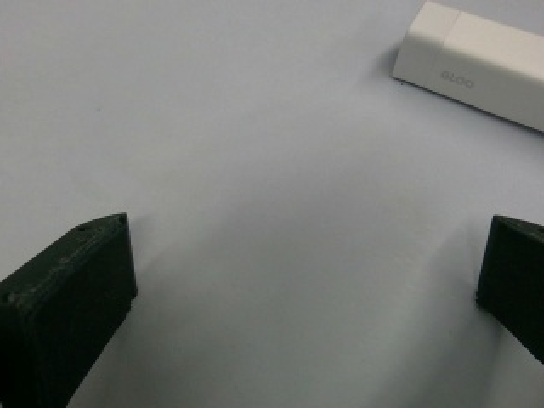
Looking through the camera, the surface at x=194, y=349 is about 9.3 centimetres away.
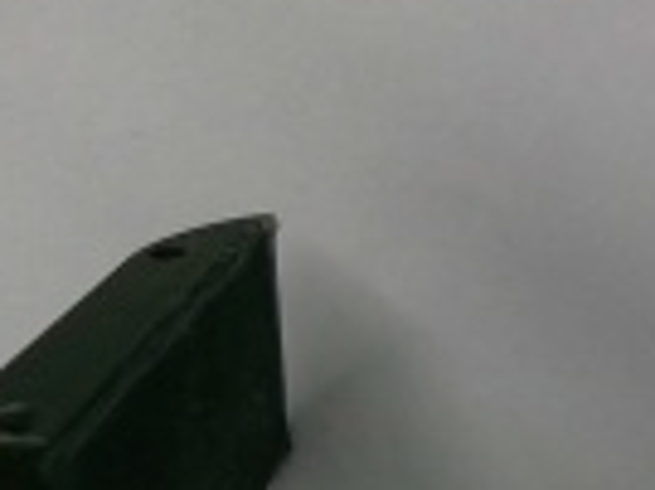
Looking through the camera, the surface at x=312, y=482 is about 10.5 centimetres away.
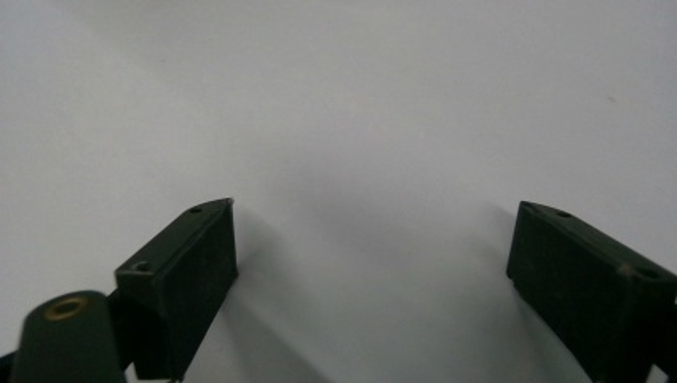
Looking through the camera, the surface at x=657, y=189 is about 11.5 centimetres away.
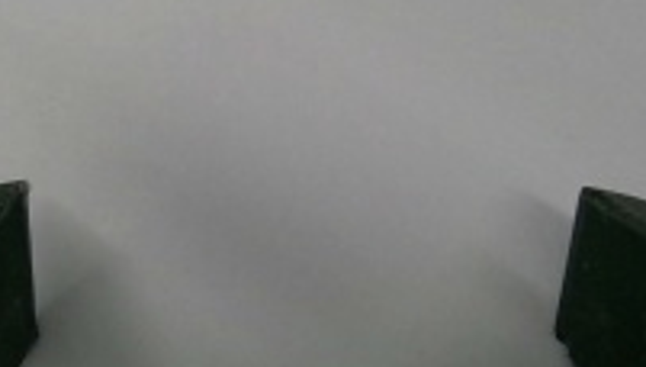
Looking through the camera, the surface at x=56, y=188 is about 10.9 centimetres away.
